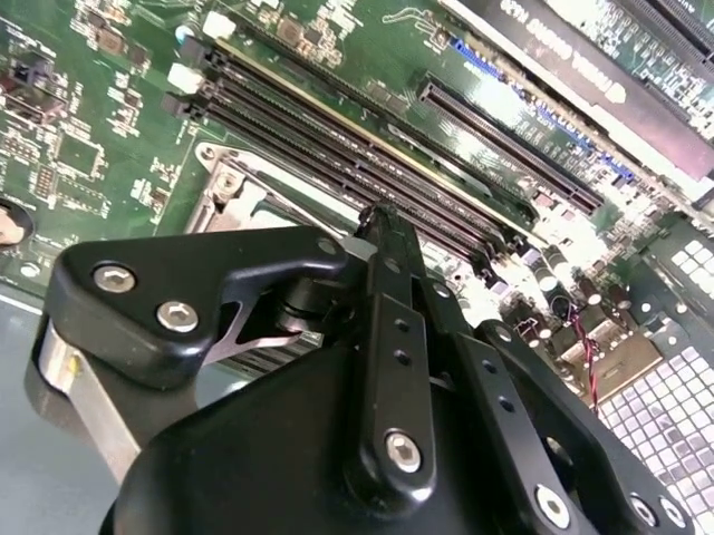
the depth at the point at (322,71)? 0.161 m
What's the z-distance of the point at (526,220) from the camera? 0.174 m
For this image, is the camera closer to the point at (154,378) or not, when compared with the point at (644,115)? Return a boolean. true
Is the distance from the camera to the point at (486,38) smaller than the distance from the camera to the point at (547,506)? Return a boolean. false
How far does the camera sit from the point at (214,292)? 0.083 m
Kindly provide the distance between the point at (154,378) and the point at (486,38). 0.093 m
